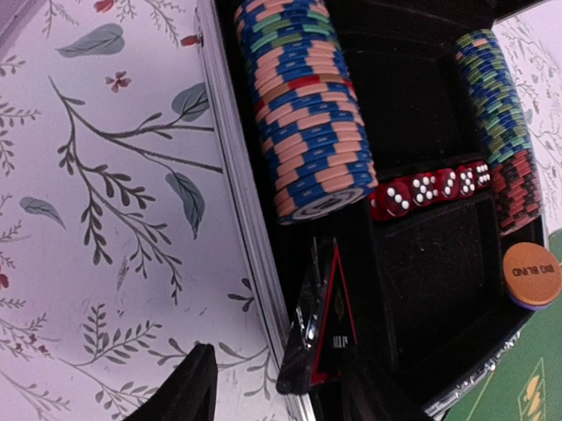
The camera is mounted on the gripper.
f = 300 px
* **depth at pixel x=248, y=285:** 4.8 inches
* **depth to pixel x=273, y=370:** 4.8 inches
* **pixel x=513, y=306 rearward offset from pixel x=272, y=52:** 2.0 inches
* **true distance pixel x=272, y=52 to pixel x=513, y=306:** 7.6 inches
* **closer to camera (pixel x=263, y=35 vs pixel x=222, y=180):** pixel x=263, y=35
* **point-to-point distance pixel x=222, y=180–pixel x=248, y=285:** 1.8 inches
